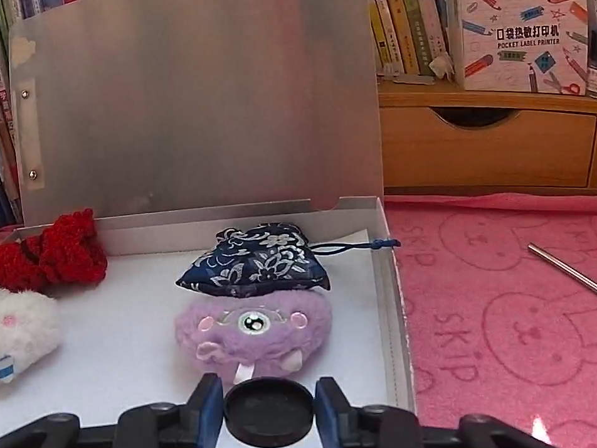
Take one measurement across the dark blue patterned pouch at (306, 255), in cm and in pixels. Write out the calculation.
True span ≈ 11.6 cm
Edges: (190, 266), (393, 247)
Apparent span = sqrt((393 - 190)^2 + (266 - 247)^2) = 204 px
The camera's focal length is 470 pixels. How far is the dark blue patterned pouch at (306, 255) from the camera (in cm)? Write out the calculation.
Depth = focal length * true span / apparent span = 470 * 11.6 / 204 = 26.7 cm
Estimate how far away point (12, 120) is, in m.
0.390
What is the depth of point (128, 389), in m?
0.241
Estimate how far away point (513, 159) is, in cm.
34.8
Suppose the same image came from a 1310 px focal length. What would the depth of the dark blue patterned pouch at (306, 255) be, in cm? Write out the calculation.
Depth = focal length * true span / apparent span = 1310 * 11.6 / 204 = 74.5 cm
